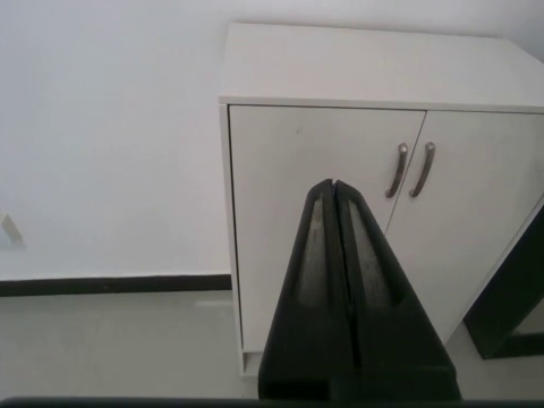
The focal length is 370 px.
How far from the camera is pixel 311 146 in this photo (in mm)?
450

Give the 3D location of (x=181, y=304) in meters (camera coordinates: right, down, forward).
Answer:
(-0.244, 0.273, 1.035)

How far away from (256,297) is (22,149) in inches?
21.21

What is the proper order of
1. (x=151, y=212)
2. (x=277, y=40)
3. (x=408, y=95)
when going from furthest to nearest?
(x=151, y=212) → (x=277, y=40) → (x=408, y=95)

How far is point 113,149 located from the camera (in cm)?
76.4

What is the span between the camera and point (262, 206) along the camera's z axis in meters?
0.507

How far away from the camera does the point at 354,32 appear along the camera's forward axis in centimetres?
60.5

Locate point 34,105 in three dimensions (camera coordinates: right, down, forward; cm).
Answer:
(-42.3, -17.5, 70.3)

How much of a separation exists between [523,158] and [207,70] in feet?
1.708

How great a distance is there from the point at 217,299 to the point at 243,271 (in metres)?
0.484

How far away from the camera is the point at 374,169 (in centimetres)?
48.2

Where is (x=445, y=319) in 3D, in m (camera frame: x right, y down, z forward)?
(0.376, 0.249, 0.771)

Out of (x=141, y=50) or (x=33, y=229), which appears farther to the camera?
(x=33, y=229)

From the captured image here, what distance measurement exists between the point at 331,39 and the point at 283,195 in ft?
0.876

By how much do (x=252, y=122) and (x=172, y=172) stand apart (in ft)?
1.398

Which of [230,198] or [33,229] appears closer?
[230,198]

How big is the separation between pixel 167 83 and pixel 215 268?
51.9 cm

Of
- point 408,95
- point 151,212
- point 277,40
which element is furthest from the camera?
point 151,212

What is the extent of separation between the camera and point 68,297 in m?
1.046

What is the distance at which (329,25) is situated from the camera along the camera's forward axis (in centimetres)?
62.2

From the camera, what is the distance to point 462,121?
0.444 meters

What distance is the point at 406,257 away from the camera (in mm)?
620

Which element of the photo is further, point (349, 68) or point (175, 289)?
point (175, 289)
